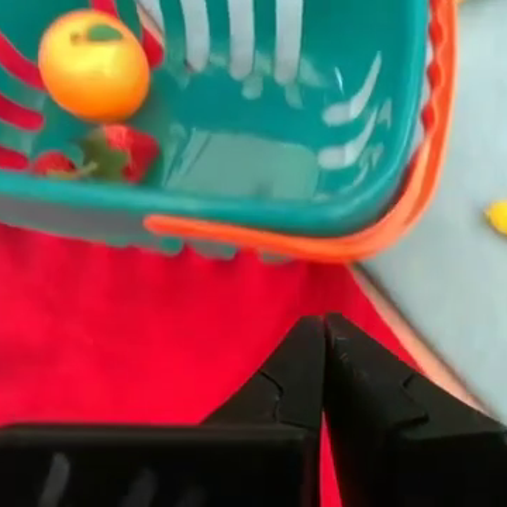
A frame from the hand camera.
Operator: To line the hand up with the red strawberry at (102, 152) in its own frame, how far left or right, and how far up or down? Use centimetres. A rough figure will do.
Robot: 9 left, then 3 up
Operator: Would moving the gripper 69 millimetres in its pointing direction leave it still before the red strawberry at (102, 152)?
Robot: yes
